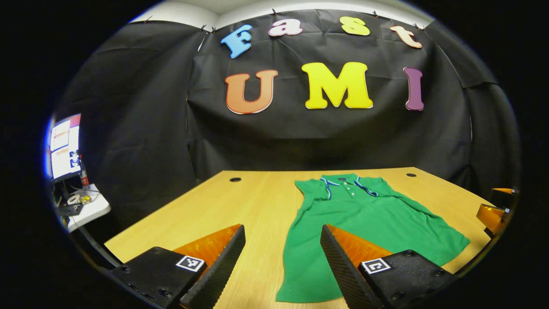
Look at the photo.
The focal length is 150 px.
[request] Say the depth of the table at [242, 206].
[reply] approximately 42 cm
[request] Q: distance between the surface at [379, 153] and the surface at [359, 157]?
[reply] approximately 12 cm
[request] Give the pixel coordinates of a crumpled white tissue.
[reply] crumpled white tissue not visible
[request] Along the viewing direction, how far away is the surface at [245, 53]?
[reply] approximately 65 cm
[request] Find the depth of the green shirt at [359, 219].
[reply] approximately 28 cm
